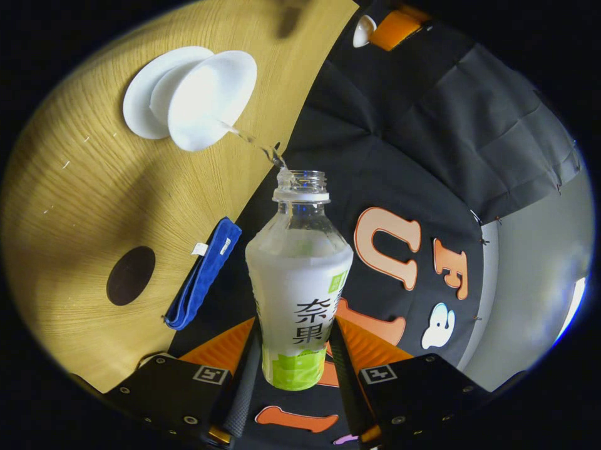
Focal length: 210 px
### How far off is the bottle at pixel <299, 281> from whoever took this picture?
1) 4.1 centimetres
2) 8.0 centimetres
2

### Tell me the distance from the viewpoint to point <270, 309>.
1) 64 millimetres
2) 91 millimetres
2

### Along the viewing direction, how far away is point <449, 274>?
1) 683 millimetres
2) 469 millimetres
1

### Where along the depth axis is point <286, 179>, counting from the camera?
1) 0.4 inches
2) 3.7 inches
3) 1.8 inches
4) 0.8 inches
2

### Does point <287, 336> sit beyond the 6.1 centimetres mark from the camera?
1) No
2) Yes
2

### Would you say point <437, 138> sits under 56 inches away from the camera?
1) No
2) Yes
2

